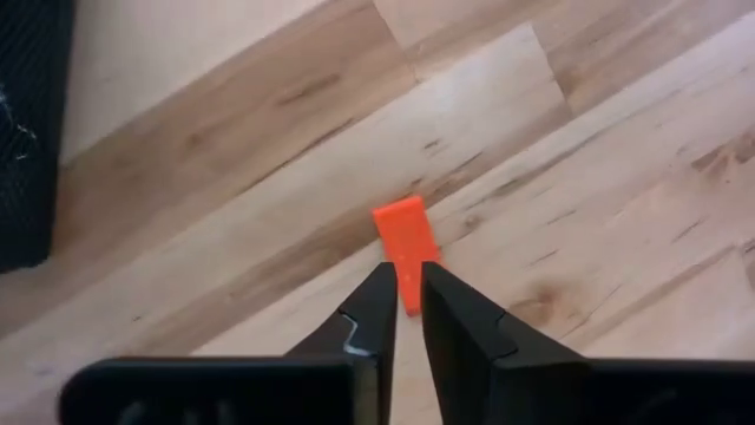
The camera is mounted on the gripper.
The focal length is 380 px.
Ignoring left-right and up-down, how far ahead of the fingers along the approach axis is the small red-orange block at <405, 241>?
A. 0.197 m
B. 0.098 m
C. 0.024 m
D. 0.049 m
D

